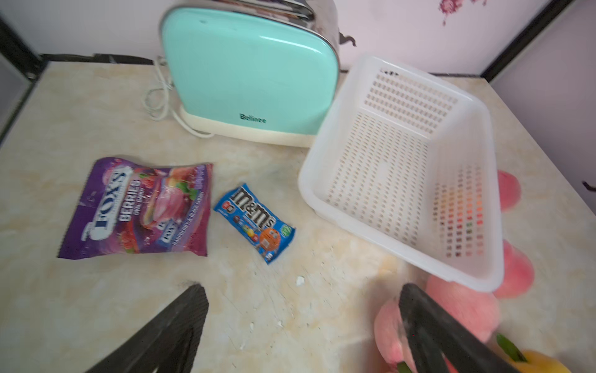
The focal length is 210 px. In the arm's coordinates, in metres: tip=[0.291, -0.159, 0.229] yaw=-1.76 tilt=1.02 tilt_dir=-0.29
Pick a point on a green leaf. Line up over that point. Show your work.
Green leaf: at (506, 345)
Going straight down, the gripper lands at: (275, 308)
Offset right in the picture ≈ 0.305 m
Offset up in the picture ≈ -0.041 m
Picture right, in the arm's axes = (cos(yaw), sin(yaw)) = (cos(-1.76), sin(-1.76)) = (-0.188, -0.982)
Picture up, in the arm's axes = (-sin(yaw), cos(yaw)) = (0.982, -0.188)
Move = offset right * picture right + offset up * picture up = 0.305 * (-0.188, -0.982) + (-0.041) * (0.982, -0.188) = (-0.098, -0.292) m
Target = tip + move = (0.291, -0.159) + (-0.098, -0.292) = (0.193, -0.451) m
Length of the move = sqrt((-0.098)^2 + (-0.292)^2) = 0.308 m
Already lined up (within 0.02 m)? 0.308 >= 0.02, so no
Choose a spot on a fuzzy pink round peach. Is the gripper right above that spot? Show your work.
Fuzzy pink round peach: at (518, 280)
Going straight down, the gripper lands at: (275, 308)
Offset right in the picture ≈ 0.324 m
Offset up in the picture ≈ 0.027 m
Picture right, in the arm's axes = (cos(yaw), sin(yaw)) = (cos(-1.76), sin(-1.76)) = (-0.188, -0.982)
Picture up, in the arm's axes = (-sin(yaw), cos(yaw)) = (0.982, -0.188)
Move = offset right * picture right + offset up * picture up = 0.324 * (-0.188, -0.982) + 0.027 * (0.982, -0.188) = (-0.034, -0.323) m
Target = tip + move = (0.291, -0.159) + (-0.034, -0.323) = (0.257, -0.482) m
Length of the move = sqrt((-0.034)^2 + (-0.323)^2) = 0.325 m
Lined up (within 0.02 m)? 0.325 >= 0.02, so no
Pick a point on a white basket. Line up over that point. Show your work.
White basket: at (398, 177)
Going straight down, the gripper lands at: (275, 308)
Offset right in the picture ≈ 0.225 m
Offset up in the picture ≈ 0.203 m
Picture right, in the arm's axes = (cos(yaw), sin(yaw)) = (cos(-1.76), sin(-1.76)) = (-0.188, -0.982)
Picture up, in the arm's axes = (-sin(yaw), cos(yaw)) = (0.982, -0.188)
Move = offset right * picture right + offset up * picture up = 0.225 * (-0.188, -0.982) + 0.203 * (0.982, -0.188) = (0.157, -0.259) m
Target = tip + move = (0.291, -0.159) + (0.157, -0.259) = (0.448, -0.418) m
Length of the move = sqrt(0.157^2 + (-0.259)^2) = 0.303 m
Already lined up (within 0.02 m)? 0.303 >= 0.02, so no
